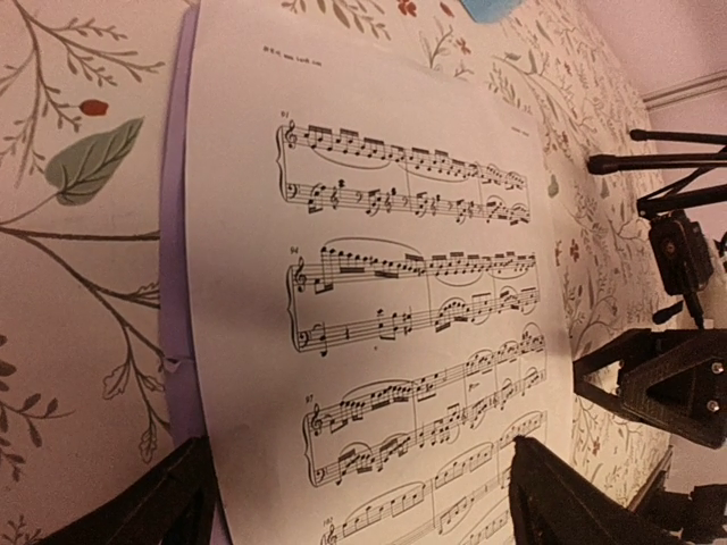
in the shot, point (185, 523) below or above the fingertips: below
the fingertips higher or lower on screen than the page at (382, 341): lower
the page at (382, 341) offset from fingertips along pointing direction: 0.050 metres
